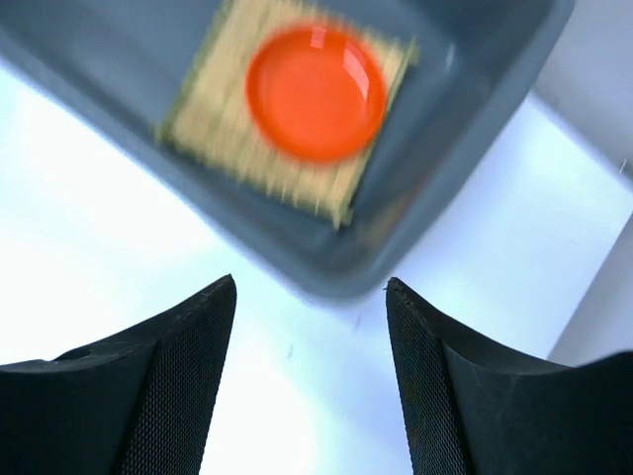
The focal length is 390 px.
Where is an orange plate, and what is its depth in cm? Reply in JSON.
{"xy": [315, 83], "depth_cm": 42.0}
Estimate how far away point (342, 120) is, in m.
0.42
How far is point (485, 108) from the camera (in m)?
0.32
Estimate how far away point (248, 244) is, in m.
0.28
